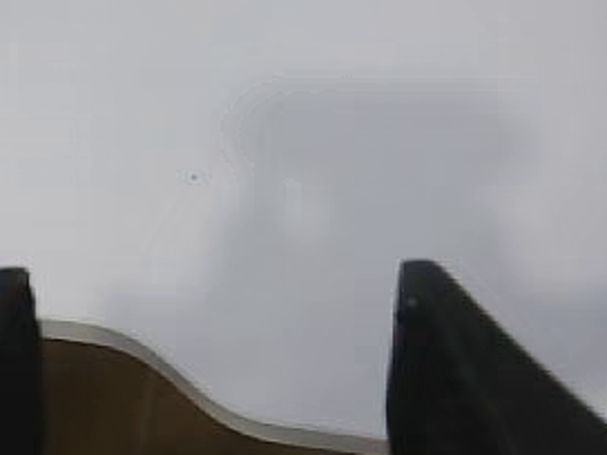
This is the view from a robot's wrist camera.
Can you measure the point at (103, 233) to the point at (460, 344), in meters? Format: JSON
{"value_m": 0.292}

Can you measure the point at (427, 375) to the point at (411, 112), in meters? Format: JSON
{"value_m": 0.314}

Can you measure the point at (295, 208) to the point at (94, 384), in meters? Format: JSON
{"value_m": 0.846}

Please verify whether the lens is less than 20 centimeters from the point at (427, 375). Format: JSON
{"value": true}

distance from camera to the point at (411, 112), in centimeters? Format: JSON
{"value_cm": 41.0}

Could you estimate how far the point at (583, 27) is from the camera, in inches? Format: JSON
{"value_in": 17.0}

